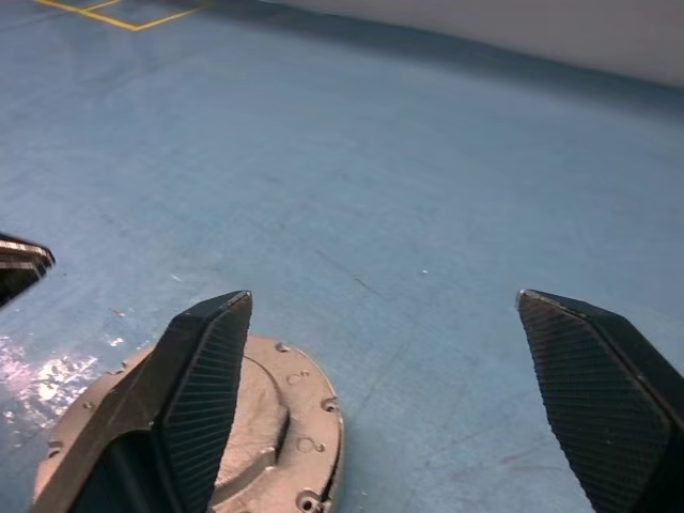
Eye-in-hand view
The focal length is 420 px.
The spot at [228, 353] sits 83 mm from the camera.
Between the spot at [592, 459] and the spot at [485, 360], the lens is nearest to the spot at [592, 459].
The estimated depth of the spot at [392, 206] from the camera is 294 mm.
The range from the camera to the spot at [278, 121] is 382 mm.
